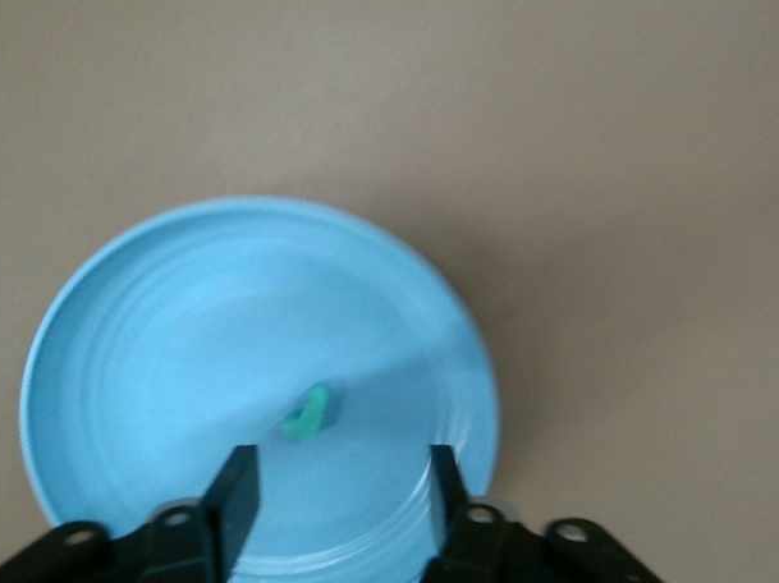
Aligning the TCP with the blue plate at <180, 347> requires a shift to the left.
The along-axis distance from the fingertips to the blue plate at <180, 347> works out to 6cm.
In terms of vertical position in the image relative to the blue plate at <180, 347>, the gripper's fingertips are further down.
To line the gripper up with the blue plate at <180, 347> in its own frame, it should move 8cm to the left and 3cm up.
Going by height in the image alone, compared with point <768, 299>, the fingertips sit lower.
